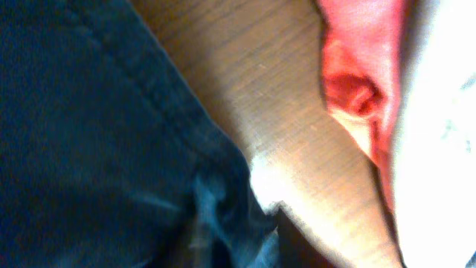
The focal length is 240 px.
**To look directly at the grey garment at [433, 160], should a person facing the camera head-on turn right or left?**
left

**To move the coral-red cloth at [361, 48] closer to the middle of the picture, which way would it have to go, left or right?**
left

